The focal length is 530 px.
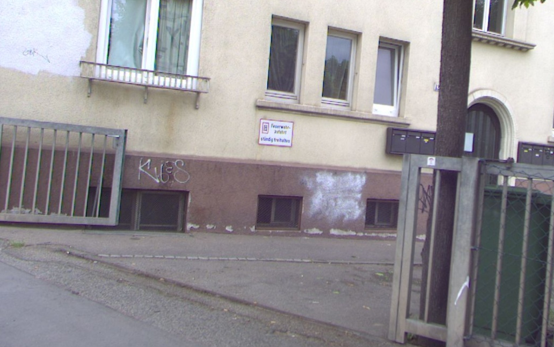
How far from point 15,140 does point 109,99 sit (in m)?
1.10

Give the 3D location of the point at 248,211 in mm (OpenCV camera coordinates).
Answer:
(-369, 487, 7231)

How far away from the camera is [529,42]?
8.75 metres

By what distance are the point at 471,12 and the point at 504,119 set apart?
19.6ft

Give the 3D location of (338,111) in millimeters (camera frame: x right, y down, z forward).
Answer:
(898, -876, 7650)

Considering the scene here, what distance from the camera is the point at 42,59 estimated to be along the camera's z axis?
6.38 meters

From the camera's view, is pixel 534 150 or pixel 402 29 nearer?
pixel 402 29

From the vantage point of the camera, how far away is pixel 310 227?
7.55 metres

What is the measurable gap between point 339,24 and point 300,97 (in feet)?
3.80

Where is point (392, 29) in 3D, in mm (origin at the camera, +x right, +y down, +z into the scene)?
(1745, -2091, 7809)

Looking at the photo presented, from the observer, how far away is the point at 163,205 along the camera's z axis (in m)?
7.03

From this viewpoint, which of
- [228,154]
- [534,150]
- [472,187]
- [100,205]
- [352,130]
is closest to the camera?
[472,187]

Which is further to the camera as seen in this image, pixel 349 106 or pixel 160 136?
pixel 349 106

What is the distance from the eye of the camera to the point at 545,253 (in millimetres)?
3165

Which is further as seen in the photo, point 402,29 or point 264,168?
point 402,29

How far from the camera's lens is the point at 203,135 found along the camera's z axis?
7.07 m

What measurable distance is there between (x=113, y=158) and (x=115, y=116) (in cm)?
51

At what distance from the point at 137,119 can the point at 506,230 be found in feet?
16.1

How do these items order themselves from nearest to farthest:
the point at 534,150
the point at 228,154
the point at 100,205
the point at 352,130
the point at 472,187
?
1. the point at 472,187
2. the point at 100,205
3. the point at 228,154
4. the point at 352,130
5. the point at 534,150

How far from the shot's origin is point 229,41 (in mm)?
7064

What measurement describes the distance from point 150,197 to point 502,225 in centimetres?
484

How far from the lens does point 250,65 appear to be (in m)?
7.19

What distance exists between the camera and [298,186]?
744 centimetres
